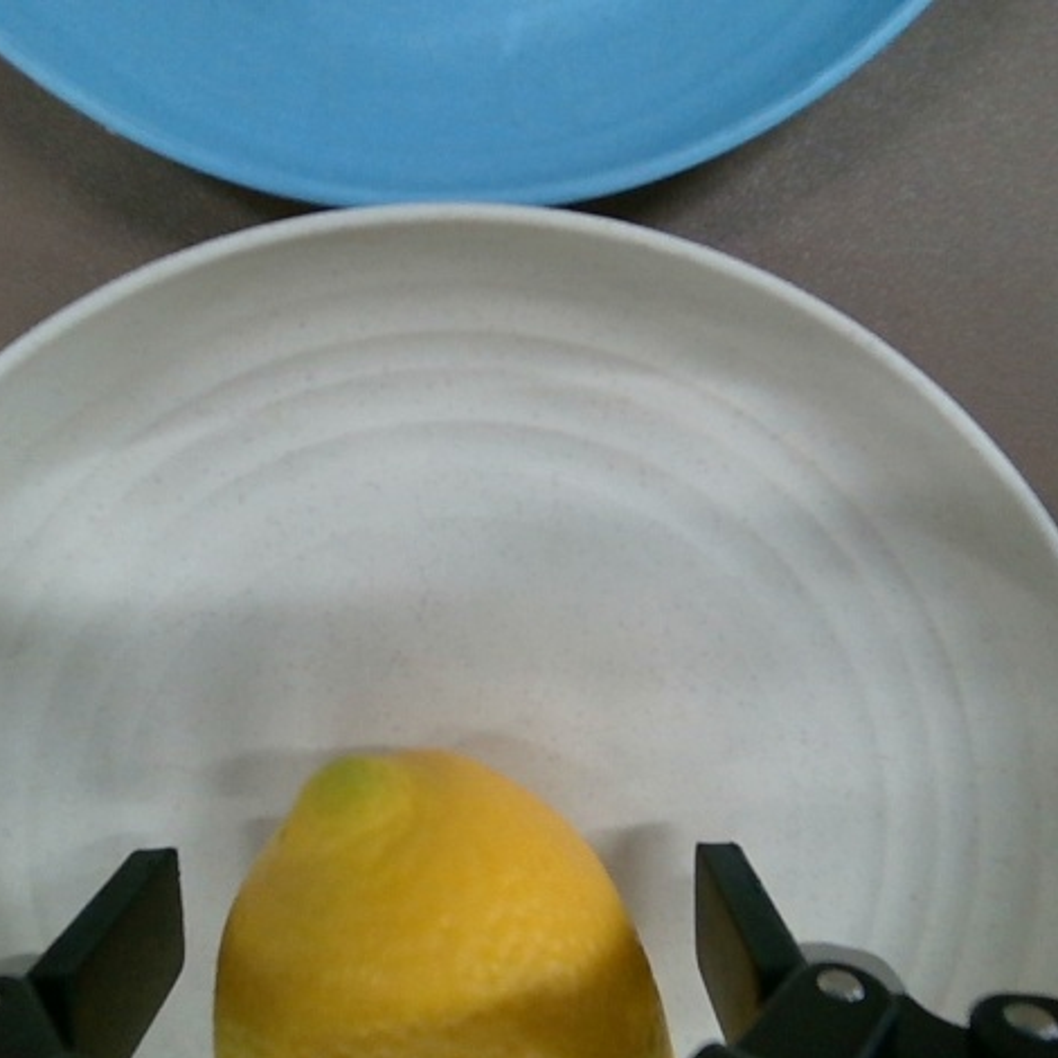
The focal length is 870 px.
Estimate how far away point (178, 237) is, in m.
0.156
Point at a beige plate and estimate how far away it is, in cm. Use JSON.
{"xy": [514, 518], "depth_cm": 15.2}
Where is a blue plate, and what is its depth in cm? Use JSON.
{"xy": [449, 93], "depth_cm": 14.3}
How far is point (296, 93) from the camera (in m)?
0.141
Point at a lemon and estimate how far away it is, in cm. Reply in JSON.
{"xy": [449, 924], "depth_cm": 11.8}
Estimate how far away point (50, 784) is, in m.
0.158
